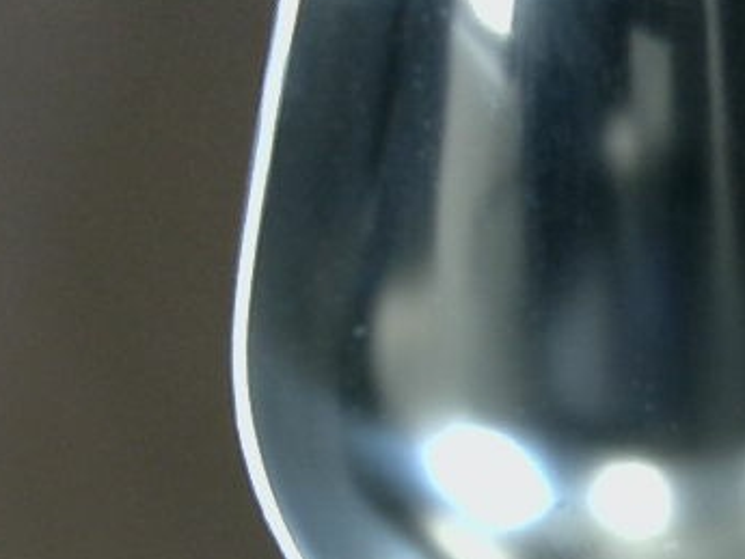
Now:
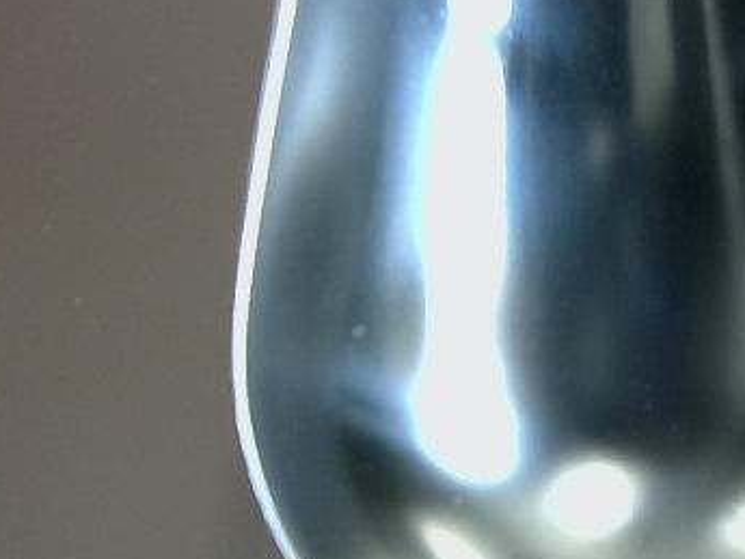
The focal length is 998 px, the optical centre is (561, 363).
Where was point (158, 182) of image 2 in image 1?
out of view
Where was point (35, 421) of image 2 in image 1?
out of view
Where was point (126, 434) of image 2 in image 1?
out of view
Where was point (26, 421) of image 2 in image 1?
out of view
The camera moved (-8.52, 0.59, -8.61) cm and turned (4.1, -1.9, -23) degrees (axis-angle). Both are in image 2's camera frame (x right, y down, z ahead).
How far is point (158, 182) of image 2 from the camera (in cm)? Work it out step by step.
Same point in image 1: out of view, so can't triangulate
Depth by eye ≈ 25.8 cm
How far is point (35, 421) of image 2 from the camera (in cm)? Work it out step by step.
Same point in image 1: out of view, so can't triangulate
Depth by eye ≈ 26.6 cm
